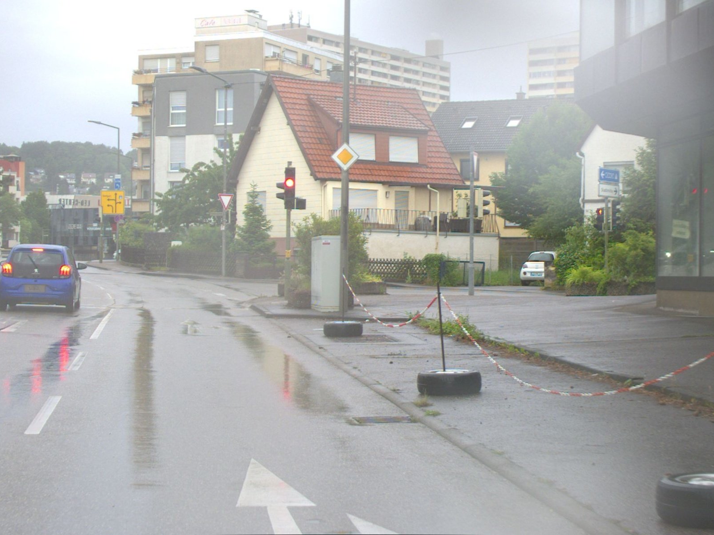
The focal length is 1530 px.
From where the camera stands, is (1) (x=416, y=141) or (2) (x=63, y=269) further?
(1) (x=416, y=141)

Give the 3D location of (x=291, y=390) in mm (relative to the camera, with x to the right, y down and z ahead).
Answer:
(-664, 1243, 15522)

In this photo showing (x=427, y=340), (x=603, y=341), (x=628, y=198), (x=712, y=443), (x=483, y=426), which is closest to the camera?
(x=712, y=443)

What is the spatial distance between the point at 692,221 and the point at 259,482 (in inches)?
706

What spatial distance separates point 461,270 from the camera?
59659 millimetres

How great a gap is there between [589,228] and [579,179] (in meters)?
8.47

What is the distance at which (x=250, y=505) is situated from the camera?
343 inches

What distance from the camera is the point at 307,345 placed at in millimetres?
21888

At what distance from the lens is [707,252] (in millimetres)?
25506

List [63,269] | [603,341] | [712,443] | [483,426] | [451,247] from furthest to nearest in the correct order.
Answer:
[451,247] > [63,269] > [603,341] > [483,426] > [712,443]

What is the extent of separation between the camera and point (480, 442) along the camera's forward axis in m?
11.4

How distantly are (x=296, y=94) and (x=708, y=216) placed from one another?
4465cm

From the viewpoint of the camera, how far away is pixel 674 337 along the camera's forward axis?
20635 millimetres

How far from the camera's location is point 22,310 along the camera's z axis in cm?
3056

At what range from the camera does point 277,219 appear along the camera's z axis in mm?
66260

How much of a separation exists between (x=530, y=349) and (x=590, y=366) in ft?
8.87

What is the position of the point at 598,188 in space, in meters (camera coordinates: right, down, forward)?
(9.29, -3.01, 59.03)

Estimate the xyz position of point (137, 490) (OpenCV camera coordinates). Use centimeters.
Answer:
(-131, 132, 912)

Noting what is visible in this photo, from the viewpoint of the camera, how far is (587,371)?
1713 cm

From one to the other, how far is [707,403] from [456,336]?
33.1 ft

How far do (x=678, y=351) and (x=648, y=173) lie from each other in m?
37.7

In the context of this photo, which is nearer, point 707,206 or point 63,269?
point 707,206

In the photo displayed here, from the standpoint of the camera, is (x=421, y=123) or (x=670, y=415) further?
(x=421, y=123)
